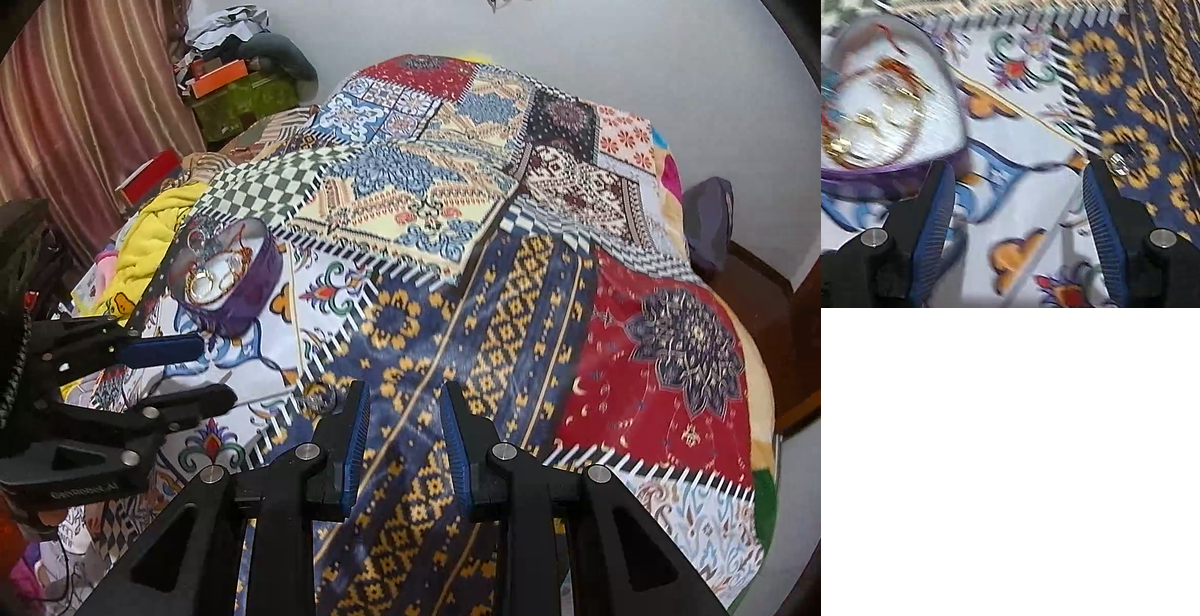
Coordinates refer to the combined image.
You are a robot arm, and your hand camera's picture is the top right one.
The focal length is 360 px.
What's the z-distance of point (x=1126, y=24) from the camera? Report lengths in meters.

Depth: 0.238 meters.

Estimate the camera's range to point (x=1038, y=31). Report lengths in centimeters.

22.7 centimeters, roughly.

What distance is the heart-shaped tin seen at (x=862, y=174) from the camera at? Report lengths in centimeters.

Estimated at 15.0 centimeters.

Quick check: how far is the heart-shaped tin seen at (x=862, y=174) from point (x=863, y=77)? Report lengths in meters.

I get 0.056 meters.

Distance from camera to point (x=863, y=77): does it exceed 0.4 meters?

nope

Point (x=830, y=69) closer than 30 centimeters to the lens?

yep

